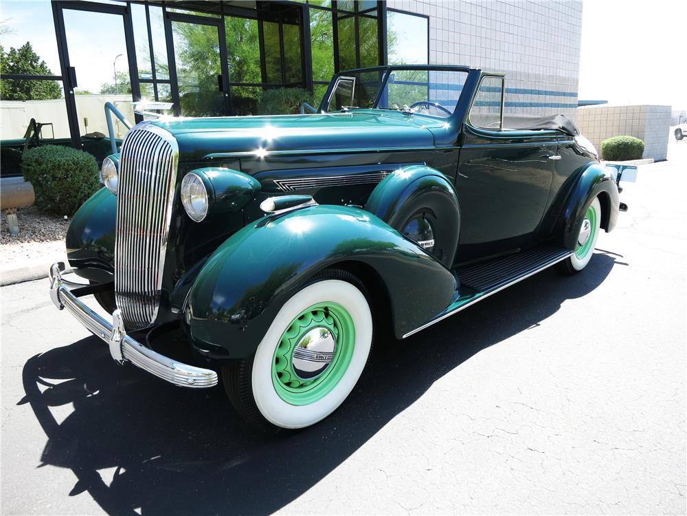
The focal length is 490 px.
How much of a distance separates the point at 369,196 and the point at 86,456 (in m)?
1.94

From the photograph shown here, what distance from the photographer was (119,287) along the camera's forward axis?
2.60 m

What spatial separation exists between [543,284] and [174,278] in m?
3.19

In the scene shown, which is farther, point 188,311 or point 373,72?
point 373,72

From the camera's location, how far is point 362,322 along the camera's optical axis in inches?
95.3

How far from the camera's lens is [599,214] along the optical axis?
470 centimetres

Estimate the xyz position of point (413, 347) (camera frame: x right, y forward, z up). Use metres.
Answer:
(0.45, 3.16, -0.57)

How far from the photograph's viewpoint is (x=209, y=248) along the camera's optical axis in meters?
2.49

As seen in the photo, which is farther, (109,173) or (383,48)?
(383,48)

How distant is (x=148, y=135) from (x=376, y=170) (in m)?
1.29

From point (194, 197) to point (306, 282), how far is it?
2.18 ft

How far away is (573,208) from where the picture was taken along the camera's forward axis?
13.8 feet

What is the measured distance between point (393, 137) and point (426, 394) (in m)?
1.54

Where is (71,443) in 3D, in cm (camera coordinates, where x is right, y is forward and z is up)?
(-127, 230, -86)

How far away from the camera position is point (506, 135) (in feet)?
11.8

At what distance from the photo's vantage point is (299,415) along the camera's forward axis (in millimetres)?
2275

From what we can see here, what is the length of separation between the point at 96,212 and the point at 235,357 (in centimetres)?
174

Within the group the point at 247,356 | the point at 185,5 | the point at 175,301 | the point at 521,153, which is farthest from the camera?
the point at 185,5

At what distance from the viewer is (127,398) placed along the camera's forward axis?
2.66 meters

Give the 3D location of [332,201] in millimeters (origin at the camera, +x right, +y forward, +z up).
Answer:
(-65, 2844, 327)

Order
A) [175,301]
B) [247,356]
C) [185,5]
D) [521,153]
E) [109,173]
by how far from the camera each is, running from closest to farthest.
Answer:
[247,356]
[175,301]
[109,173]
[521,153]
[185,5]

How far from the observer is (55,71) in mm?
8117

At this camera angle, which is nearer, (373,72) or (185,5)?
(373,72)
